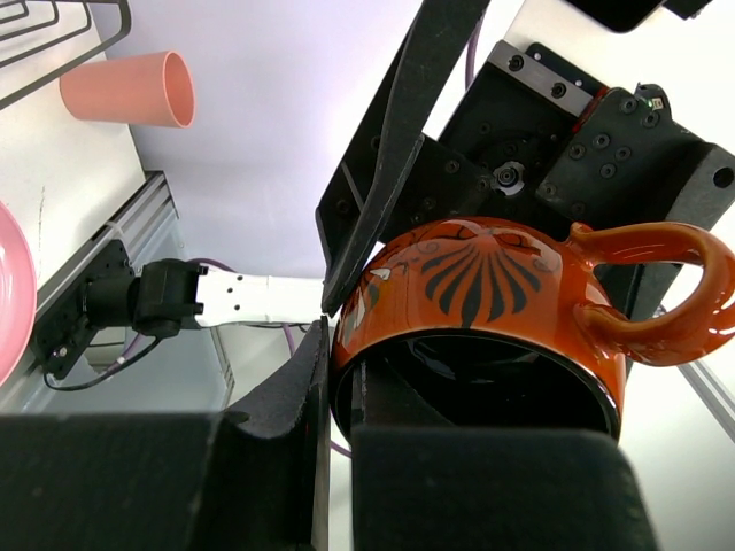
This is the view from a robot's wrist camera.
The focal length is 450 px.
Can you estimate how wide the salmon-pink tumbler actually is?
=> About 7.2 cm across.
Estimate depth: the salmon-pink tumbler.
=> I'd say 50.4 cm.
